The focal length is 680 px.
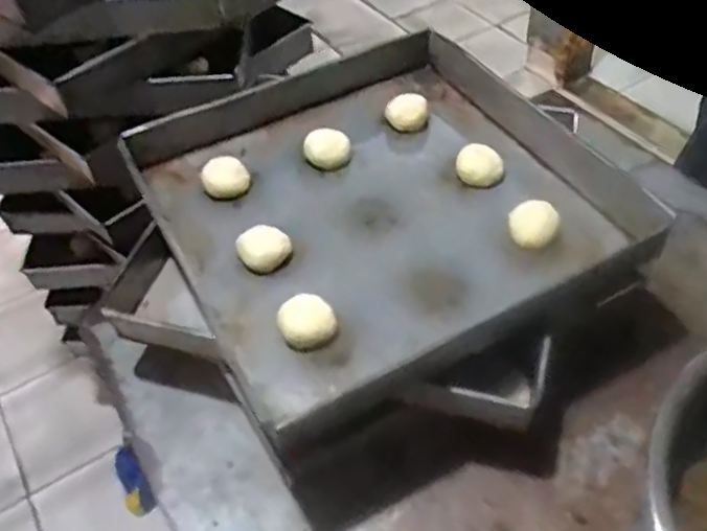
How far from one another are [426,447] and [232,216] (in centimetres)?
34.5

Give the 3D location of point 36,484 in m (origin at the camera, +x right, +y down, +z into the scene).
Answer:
(-0.729, 0.503, 1.558)

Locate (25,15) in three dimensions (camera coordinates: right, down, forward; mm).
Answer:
(-417, -319, 862)

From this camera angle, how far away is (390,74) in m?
0.96

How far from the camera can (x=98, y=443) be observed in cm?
160.3

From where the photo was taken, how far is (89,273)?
128.3cm

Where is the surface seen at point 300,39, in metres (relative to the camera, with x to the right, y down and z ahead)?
(-0.091, -0.389, 1.164)

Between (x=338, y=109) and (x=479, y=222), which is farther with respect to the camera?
(x=338, y=109)

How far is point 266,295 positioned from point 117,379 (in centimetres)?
23.9

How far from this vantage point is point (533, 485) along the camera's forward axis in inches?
27.20

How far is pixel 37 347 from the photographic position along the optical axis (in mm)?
1788

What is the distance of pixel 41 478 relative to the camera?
1.57m

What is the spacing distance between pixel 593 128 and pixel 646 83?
65.49 inches

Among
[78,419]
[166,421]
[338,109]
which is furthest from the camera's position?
[78,419]

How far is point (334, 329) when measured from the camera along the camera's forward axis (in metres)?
0.67

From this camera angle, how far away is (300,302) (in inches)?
26.52

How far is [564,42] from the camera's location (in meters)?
2.39

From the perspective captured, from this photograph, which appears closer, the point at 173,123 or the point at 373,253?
the point at 373,253

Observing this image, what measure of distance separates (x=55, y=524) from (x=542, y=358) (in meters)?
1.30

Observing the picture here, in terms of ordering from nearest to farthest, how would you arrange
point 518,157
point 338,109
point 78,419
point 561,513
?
1. point 561,513
2. point 518,157
3. point 338,109
4. point 78,419

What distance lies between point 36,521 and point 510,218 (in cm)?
132.4

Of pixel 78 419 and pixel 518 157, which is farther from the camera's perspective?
pixel 78 419

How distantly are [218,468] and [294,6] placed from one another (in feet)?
7.02
